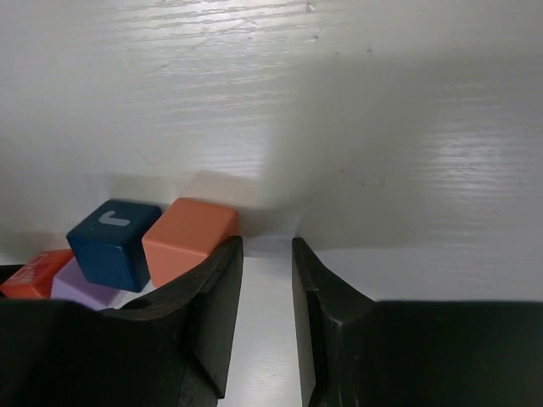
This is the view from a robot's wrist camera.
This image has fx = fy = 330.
Which one is farther, camera-wise: the spot at pixel <81, 268> or the spot at pixel <228, 131>?
the spot at pixel <81, 268>

Give me the depth of the spot at pixel <362, 101>. No need to be exact.
11 centimeters

How far back from the lens is the spot at pixel <144, 118>? No need to be exact.
13 centimeters

depth of the spot at pixel <155, 51>
No need to be exact.
12 centimeters

Next: the spot at pixel <198, 136> or the spot at pixel <15, 170>, which is closer to the camera?
the spot at pixel <198, 136>

